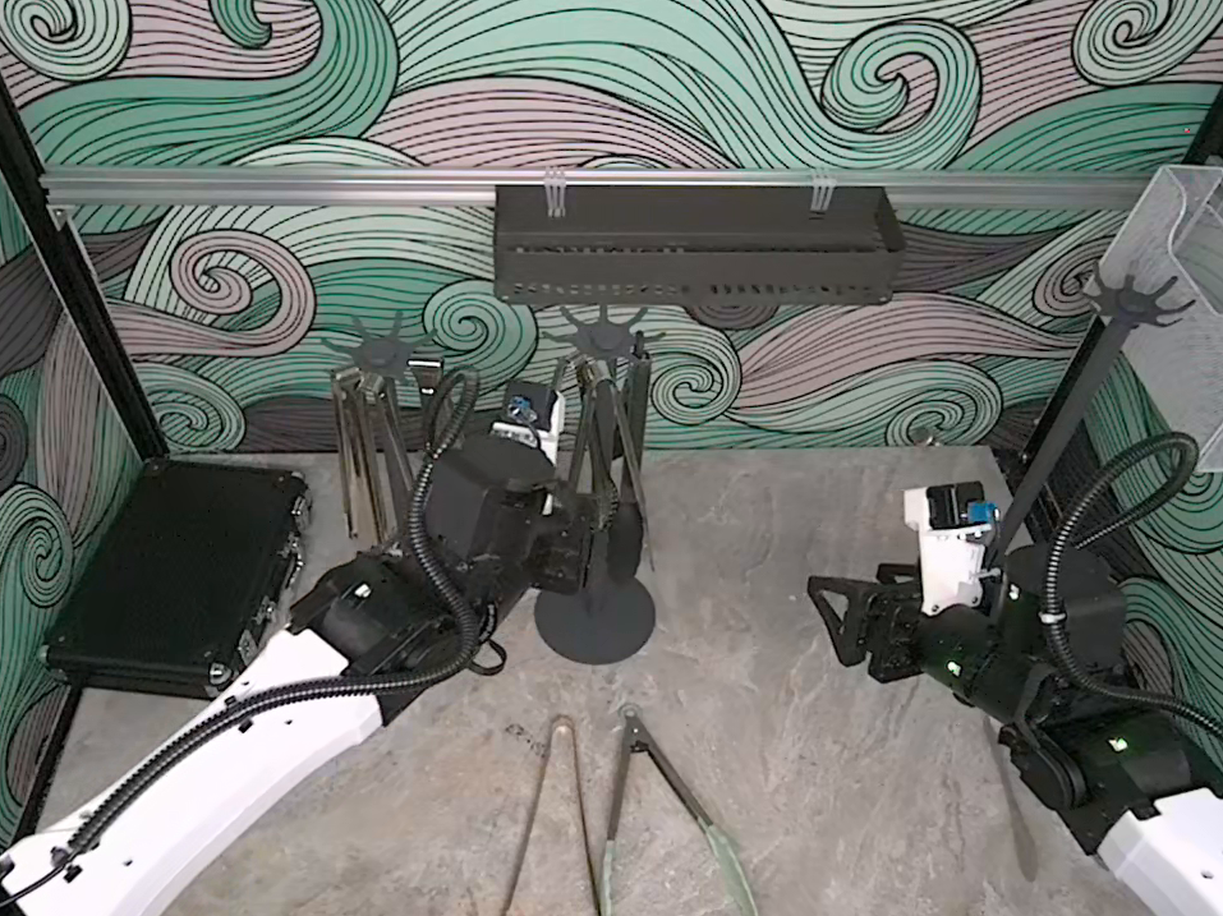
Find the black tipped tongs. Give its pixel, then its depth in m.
(628, 524), 0.865 m
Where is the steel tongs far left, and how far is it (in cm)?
(359, 390), 73.3 cm
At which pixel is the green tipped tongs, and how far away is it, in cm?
(633, 733), 96.0 cm
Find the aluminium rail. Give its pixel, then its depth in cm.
(67, 192), 96.5 cm
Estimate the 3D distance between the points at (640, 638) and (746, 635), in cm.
12.1
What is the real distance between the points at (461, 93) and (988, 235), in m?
0.60
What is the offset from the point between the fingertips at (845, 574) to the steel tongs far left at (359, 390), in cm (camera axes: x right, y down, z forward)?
-39.2, -14.6, -2.7
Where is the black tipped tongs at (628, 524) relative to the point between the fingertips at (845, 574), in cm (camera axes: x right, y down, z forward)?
-17.0, -4.2, 10.6
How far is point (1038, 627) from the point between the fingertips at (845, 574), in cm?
20.9
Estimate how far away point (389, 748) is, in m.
0.96
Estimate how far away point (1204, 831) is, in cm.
49.5
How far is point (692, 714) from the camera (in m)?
0.99
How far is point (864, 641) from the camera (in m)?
0.68
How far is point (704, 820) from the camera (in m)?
0.90
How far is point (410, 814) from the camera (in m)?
0.92
